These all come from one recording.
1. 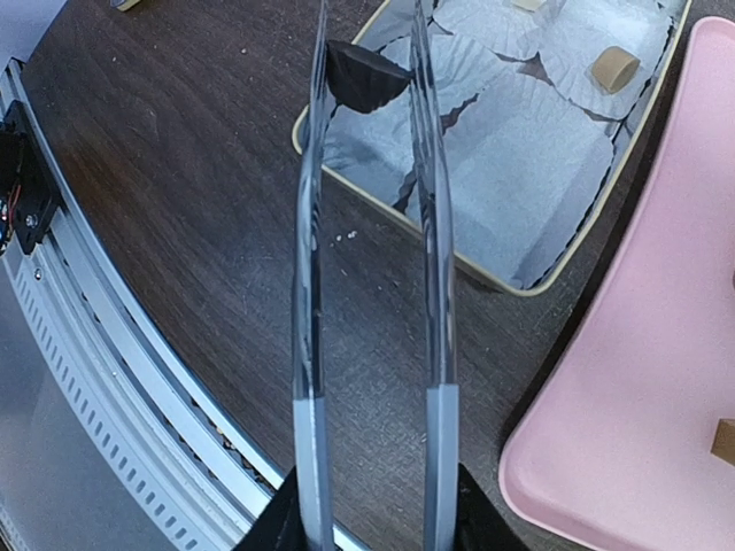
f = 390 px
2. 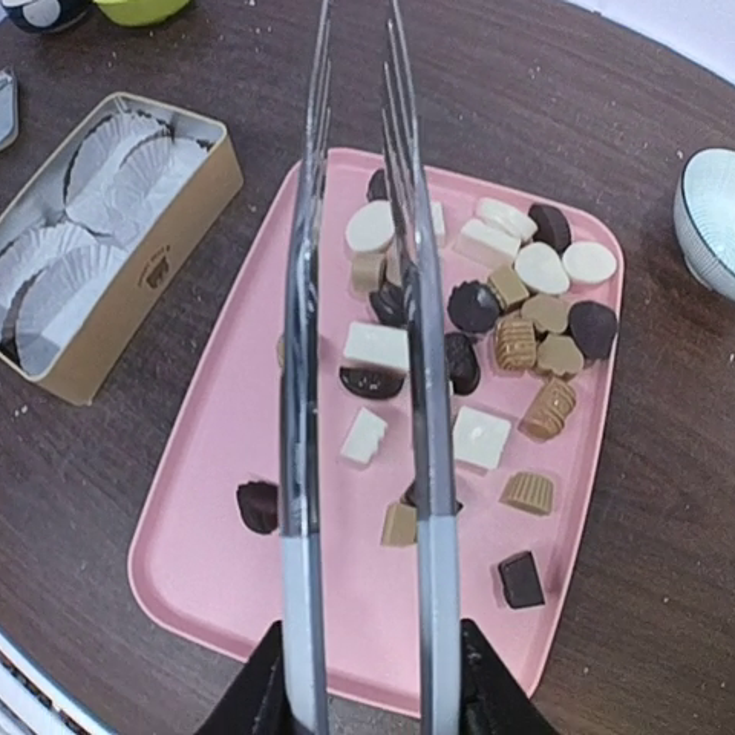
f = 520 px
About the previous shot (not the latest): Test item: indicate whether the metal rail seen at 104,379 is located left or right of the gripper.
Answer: left
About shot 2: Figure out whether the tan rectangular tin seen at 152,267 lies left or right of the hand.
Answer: Left, that's it.
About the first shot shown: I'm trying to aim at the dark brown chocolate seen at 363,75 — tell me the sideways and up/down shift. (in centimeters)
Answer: Go 0.5 cm to the left and 9.9 cm up.
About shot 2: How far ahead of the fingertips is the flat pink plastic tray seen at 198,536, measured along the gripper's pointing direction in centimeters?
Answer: 13.5 cm.
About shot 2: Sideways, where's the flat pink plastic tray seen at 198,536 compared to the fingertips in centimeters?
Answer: That's 9.1 cm to the left.
